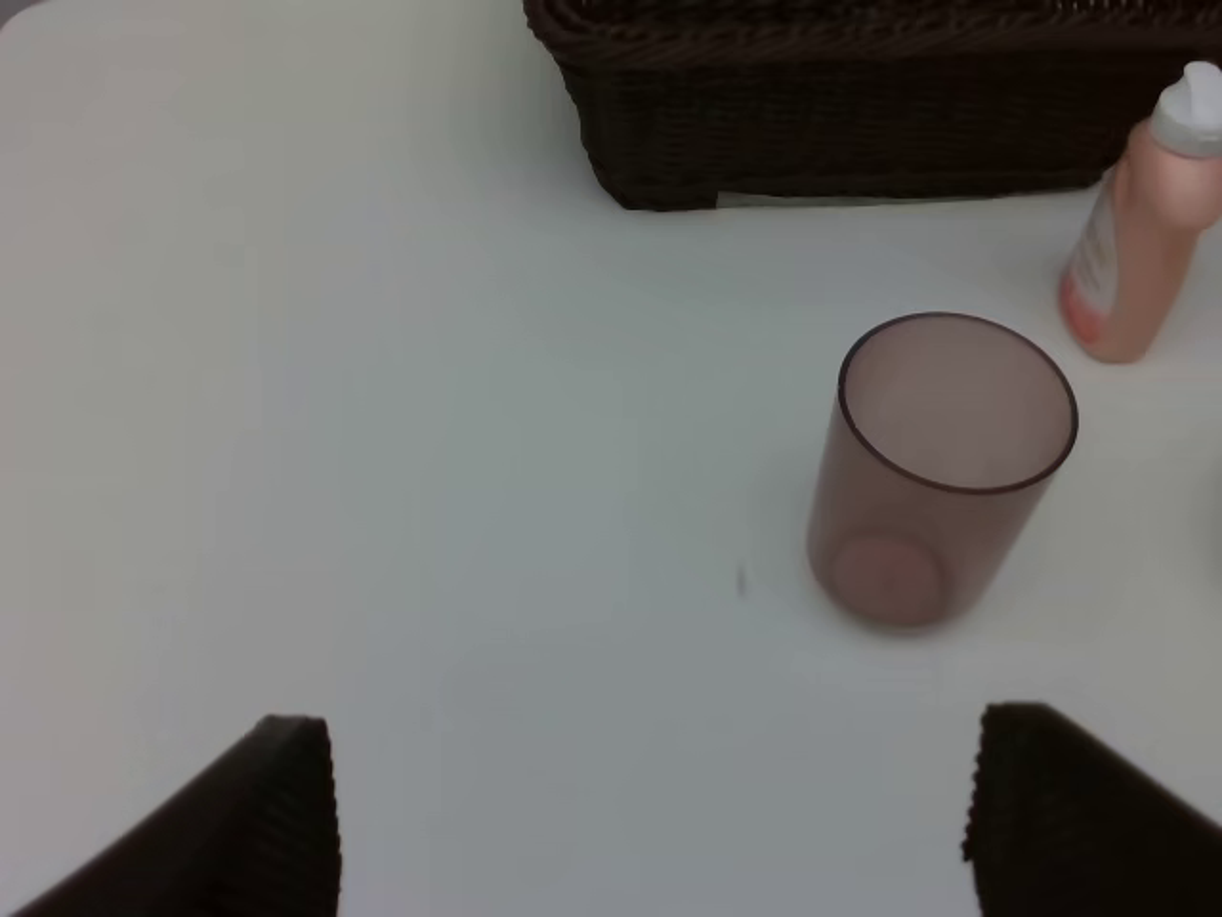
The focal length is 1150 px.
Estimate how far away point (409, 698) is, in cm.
38.8
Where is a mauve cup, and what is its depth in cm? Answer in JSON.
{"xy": [951, 430], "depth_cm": 37.6}
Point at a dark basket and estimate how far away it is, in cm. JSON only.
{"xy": [707, 100], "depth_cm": 46.9}
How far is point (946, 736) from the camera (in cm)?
38.2
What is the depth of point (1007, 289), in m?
0.50
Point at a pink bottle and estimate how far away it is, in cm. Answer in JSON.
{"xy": [1159, 199], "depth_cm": 41.9}
